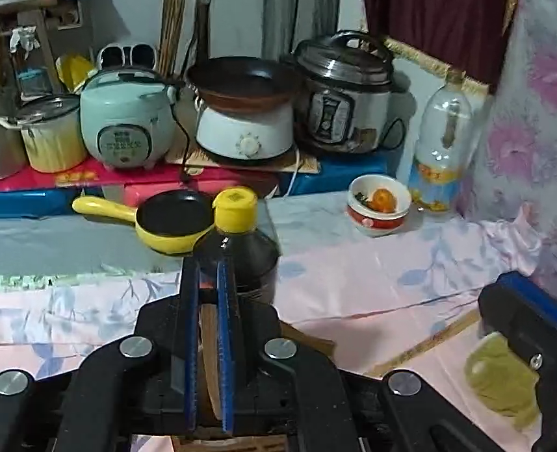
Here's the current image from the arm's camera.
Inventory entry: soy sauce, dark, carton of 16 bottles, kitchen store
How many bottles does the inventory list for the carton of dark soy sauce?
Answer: The inventory lists 16 bottles in the carton.
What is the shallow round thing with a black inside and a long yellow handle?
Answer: A small frying pan.
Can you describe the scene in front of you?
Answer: I see a kitchen-like area with a row of pots and electric cookers along the back. In front of them is a surface covered with a pale patterned cloth, holding cookware, a bowl and a dark bottle. My black gripper reaches in from the bottom of the view.
Can you tell if the spot at 498,384 is more than 20 cm away from the camera? Format: JSON
Answer: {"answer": true}
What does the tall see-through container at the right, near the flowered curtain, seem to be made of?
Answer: It seems to be made of clear plastic.
